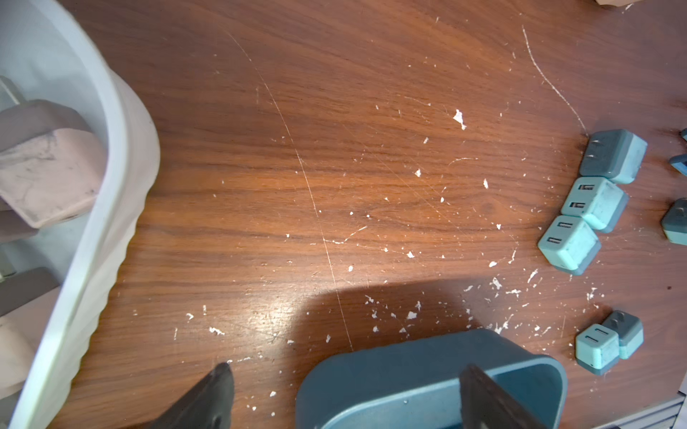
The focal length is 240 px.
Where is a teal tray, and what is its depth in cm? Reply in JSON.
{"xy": [409, 374], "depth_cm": 17.7}
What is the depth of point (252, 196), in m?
0.17
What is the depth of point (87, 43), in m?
0.08
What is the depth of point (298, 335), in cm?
19.9
